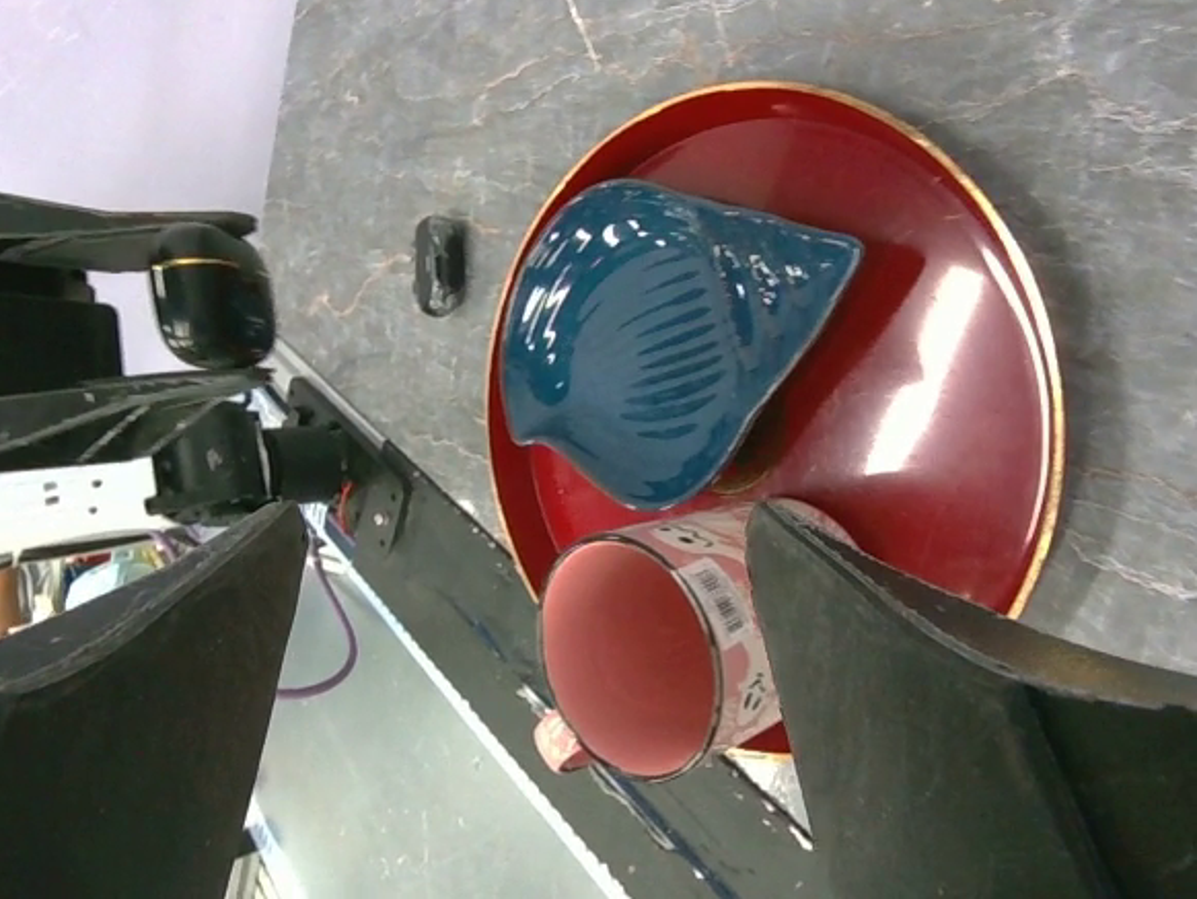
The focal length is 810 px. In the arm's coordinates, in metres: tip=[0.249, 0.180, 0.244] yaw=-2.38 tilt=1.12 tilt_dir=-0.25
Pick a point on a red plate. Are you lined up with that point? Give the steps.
Red plate: at (916, 424)
Spot straight below the gripper: (976, 460)
Gap right in the image: about -0.022 m
Gap up in the image: about 0.014 m
Image right, in the arm's axes = (cos(yaw), sin(yaw)) = (cos(-2.38), sin(-2.38)) = (-0.724, -0.690)
Image up, in the arm's axes = (-sin(yaw), cos(yaw)) = (0.690, -0.724)
Move = gap right * image right + gap up * image up = -0.022 * (-0.724, -0.690) + 0.014 * (0.690, -0.724) = (0.026, 0.005) m
Target = tip + move = (0.249, 0.180) + (0.026, 0.005) = (0.275, 0.185) m
Distance to move = sqrt(0.026^2 + 0.005^2) = 0.026 m
Lined up (within 0.02 m)? 0.026 >= 0.02, so no
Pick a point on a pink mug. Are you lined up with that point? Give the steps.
Pink mug: at (650, 640)
Spot straight below the gripper: (976, 460)
Gap right in the image: about -0.063 m
Gap up in the image: about -0.057 m
Image right, in the arm's axes = (cos(yaw), sin(yaw)) = (cos(-2.38), sin(-2.38)) = (-0.724, -0.690)
Image up, in the arm's axes = (-sin(yaw), cos(yaw)) = (0.690, -0.724)
Move = gap right * image right + gap up * image up = -0.063 * (-0.724, -0.690) + (-0.057) * (0.690, -0.724) = (0.006, 0.085) m
Target = tip + move = (0.249, 0.180) + (0.006, 0.085) = (0.255, 0.265) m
Distance to move = sqrt(0.006^2 + 0.085^2) = 0.085 m
Lined up (within 0.02 m)? 0.085 >= 0.02, so no
